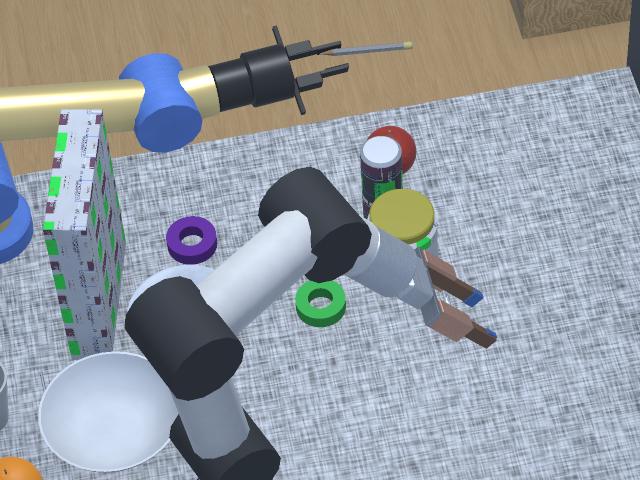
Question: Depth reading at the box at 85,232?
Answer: About 2.81 m.

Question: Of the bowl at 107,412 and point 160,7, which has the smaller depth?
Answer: That would be the bowl at 107,412.

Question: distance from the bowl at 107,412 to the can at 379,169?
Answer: roughly 0.46 m

